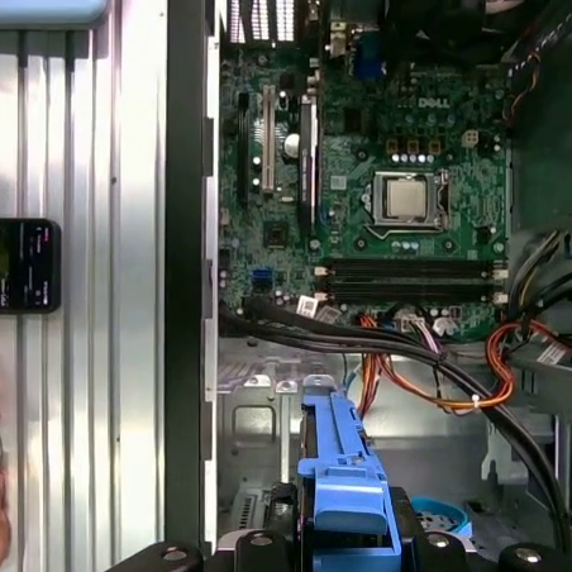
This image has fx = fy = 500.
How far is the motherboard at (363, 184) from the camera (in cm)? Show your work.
Real size ≈ 22.0 cm
Edge pixels: (363, 312), (365, 34)
Size in pixels = √((365 - 363)² + (312 - 34)²) = 278 px
Depth = focal length × real size / size in pixels = 500 × 22.0 / 278 = 39.6 cm
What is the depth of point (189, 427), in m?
0.261
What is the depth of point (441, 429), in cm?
44.2
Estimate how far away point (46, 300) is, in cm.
41.5
